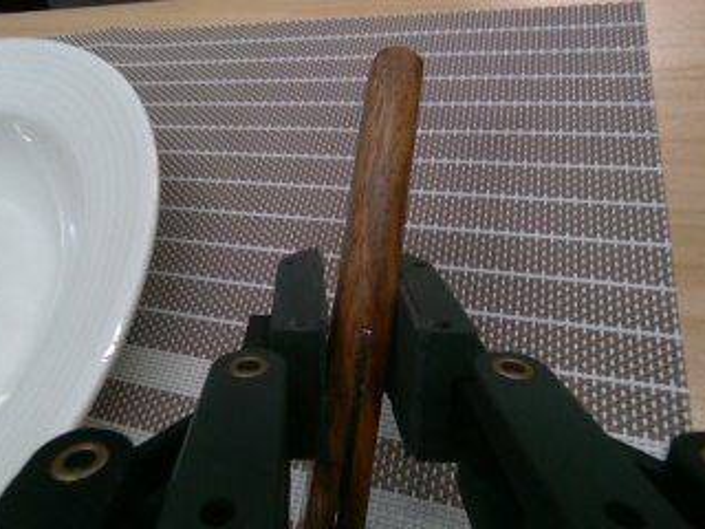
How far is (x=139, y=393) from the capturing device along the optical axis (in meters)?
0.13

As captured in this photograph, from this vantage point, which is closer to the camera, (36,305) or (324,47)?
(36,305)

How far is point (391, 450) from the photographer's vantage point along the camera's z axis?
11.3 centimetres

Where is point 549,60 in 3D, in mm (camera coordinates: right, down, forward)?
(65, -68, 164)

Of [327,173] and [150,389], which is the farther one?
[327,173]

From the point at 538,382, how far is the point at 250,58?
0.17 metres

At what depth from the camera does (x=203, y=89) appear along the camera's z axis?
0.19 meters

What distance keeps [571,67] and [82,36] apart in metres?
0.22

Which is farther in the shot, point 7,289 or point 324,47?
point 324,47

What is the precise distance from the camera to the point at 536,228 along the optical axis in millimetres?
135

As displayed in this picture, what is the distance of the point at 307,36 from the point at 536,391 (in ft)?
0.57

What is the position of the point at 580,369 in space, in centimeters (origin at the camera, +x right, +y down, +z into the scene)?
(5.2, 2.4, 11.5)

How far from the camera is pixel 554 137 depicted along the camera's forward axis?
14.9 centimetres

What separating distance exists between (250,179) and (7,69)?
4.02 inches

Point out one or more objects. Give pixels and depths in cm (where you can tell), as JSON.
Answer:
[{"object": "striped placemat", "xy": [525, 166], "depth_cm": 14.5}, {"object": "wooden-handled utensil", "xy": [377, 199]}]

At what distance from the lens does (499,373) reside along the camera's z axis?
6.8 centimetres

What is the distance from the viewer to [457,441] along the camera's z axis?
0.244 feet

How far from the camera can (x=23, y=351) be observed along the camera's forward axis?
133 mm
